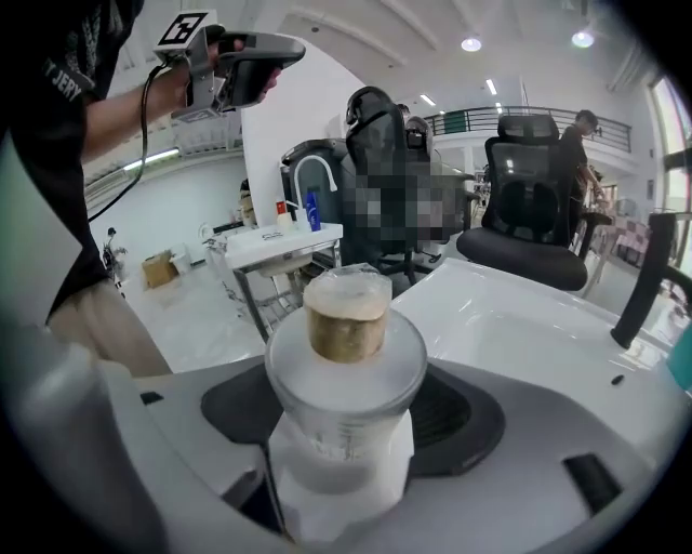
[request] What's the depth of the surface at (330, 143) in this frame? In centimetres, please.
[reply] 89.2 centimetres.
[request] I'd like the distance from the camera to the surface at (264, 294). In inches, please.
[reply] 62.1 inches.
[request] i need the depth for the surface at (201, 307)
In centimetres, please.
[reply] 166.8 centimetres.
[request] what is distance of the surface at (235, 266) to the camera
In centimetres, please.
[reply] 50.6 centimetres.
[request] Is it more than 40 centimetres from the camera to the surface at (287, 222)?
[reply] Yes.
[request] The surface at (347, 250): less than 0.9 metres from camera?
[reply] No.
